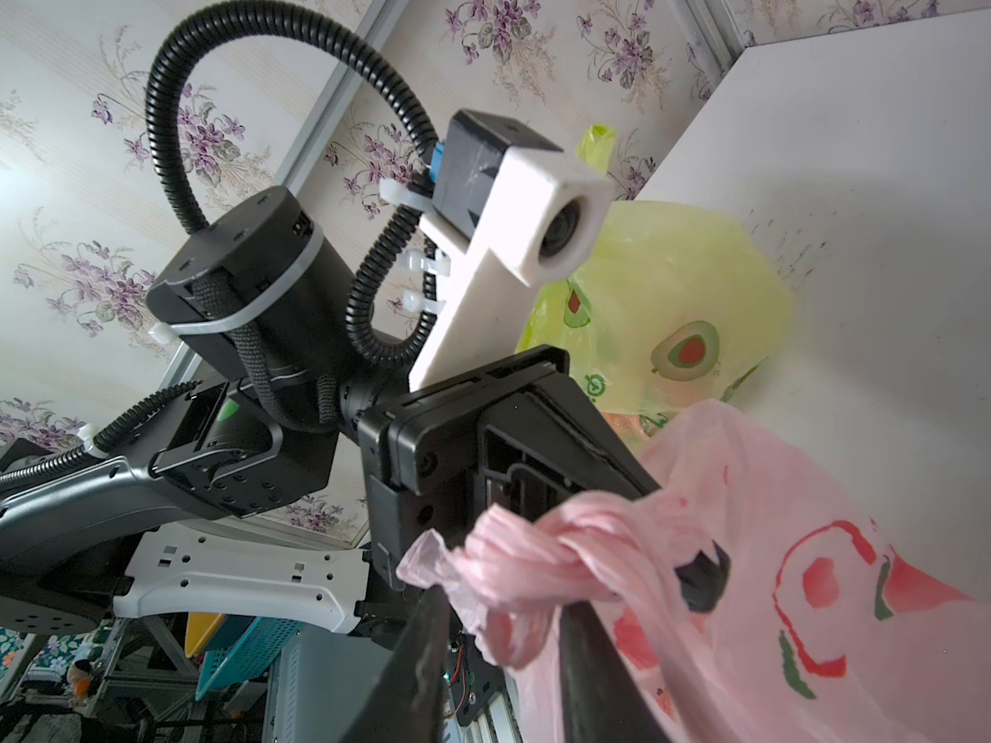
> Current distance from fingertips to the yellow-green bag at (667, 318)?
Around 25.6cm
